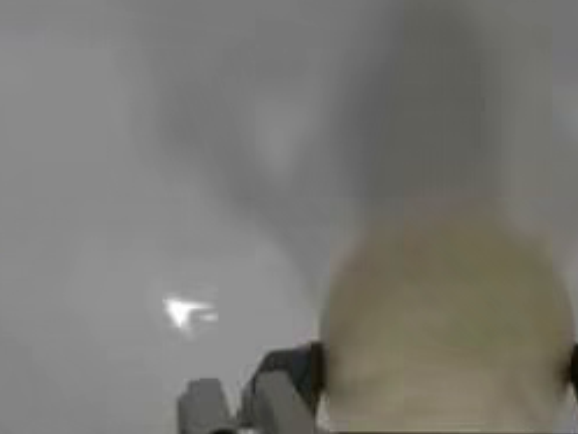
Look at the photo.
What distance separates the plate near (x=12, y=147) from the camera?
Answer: ~27.4 cm.
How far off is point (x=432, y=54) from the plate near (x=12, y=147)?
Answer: ~14.8 cm.
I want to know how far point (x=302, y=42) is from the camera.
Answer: ~26.8 cm.
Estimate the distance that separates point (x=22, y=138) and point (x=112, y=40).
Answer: ~4.5 cm.
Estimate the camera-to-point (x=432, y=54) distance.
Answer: ~26.7 cm.
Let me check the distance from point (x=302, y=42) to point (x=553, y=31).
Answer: ~9.1 cm.
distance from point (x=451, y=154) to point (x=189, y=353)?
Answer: ~11.8 cm.
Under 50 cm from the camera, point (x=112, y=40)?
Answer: Yes.
